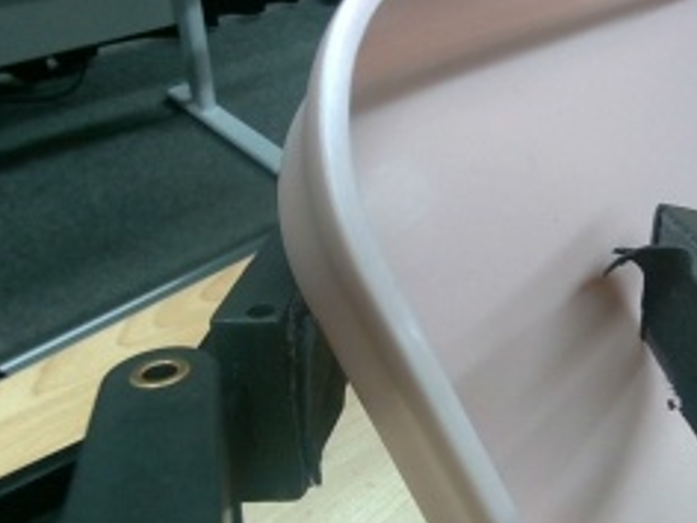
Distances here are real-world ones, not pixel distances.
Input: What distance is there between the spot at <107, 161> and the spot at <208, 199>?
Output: Approximately 29 cm
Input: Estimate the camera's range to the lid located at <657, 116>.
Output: Approximately 14 cm
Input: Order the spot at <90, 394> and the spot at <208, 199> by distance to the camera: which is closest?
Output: The spot at <90, 394>
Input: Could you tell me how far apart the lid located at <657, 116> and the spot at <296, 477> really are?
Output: Approximately 11 cm
